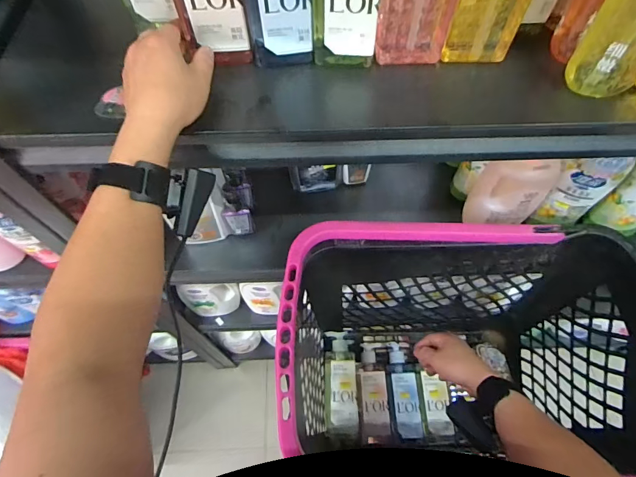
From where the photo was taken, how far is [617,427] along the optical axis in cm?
61.1

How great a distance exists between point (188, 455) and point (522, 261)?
4.346 ft

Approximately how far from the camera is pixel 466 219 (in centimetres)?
69.5

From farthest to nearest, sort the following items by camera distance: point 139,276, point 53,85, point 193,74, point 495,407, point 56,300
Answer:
point 53,85 → point 495,407 → point 193,74 → point 139,276 → point 56,300

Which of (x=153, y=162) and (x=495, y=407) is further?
(x=495, y=407)

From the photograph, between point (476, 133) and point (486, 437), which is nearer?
point (476, 133)

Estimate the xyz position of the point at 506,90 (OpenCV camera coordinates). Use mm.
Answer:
(223, -175, 452)

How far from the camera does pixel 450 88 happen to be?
0.45m

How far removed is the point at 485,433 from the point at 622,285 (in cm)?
33.5

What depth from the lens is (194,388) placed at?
145.9cm

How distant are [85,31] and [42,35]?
5.8cm

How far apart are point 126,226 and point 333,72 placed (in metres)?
0.29

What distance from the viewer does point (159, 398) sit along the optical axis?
57.24 inches

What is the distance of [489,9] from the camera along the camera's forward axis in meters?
0.40

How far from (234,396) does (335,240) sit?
3.574 feet

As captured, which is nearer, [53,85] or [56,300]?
[56,300]

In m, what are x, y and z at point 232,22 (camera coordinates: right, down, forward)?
(-0.089, -0.225, 0.410)

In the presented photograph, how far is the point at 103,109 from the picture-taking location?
0.42 metres

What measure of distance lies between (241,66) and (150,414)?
4.543 feet

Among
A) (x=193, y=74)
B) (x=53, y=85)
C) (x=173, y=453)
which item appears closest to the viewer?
(x=193, y=74)

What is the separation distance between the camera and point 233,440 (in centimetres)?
145.4

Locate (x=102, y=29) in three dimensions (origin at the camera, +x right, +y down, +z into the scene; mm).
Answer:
(-319, -311, 593)

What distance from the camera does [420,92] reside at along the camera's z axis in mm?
446
